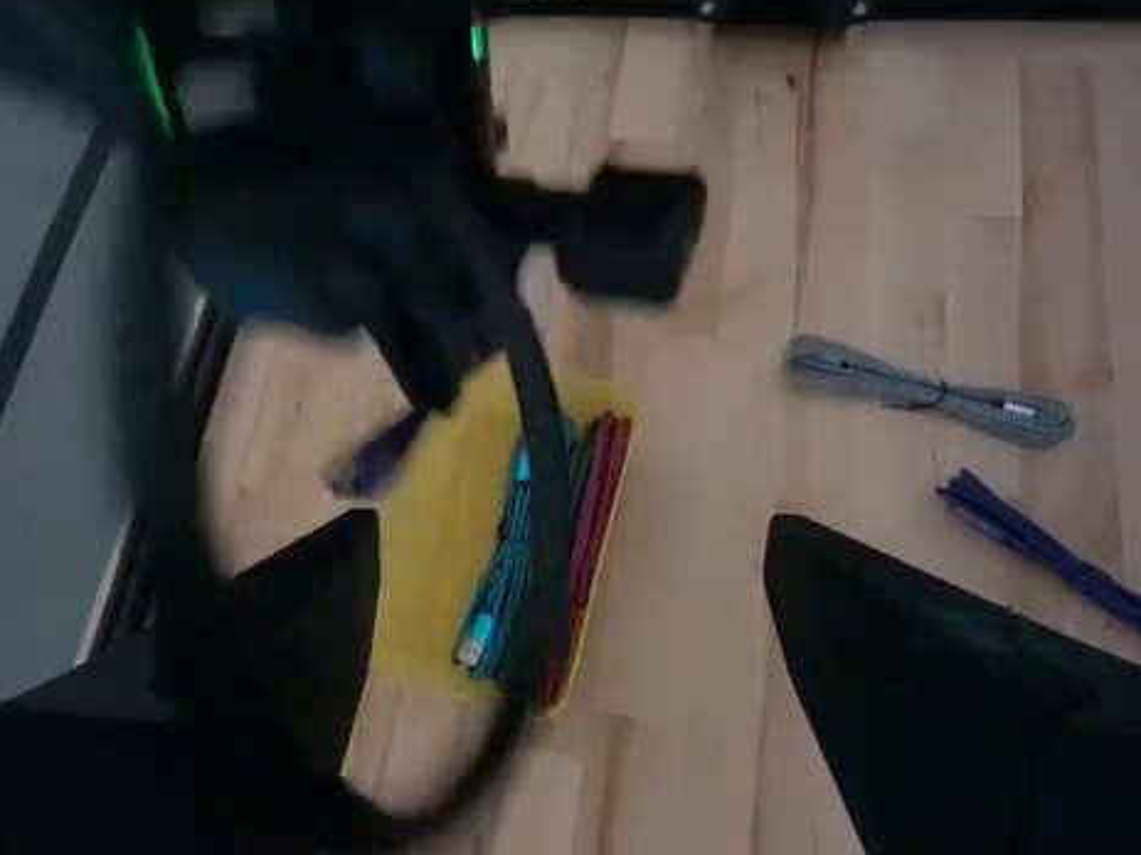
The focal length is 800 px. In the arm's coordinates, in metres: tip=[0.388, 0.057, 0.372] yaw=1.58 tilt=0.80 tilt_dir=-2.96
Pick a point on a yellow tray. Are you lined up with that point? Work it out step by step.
Yellow tray: pixel (447, 498)
Where the gripper would land if it went straight down: (652, 733)
Offset right in the picture ≈ -0.121 m
Offset up in the picture ≈ 0.141 m
Picture right, in the arm's axes = (cos(yaw), sin(yaw)) = (cos(1.58), sin(1.58)) = (-0.009, 1.000)
Picture up, in the arm's axes = (-sin(yaw), cos(yaw)) = (-1.000, -0.009)
Move = offset right × picture right + offset up × picture up = -0.121 × (-0.009, 1.000) + 0.141 × (-1.000, -0.009) = (-0.140, -0.122) m
Target = tip + move = (0.388, 0.057) + (-0.140, -0.122) = (0.248, -0.065) m
Distance to move = √((-0.140)² + (-0.122)²) = 0.186 m
Lined up (within 0.02 m)? 0.186 ≥ 0.02, so no
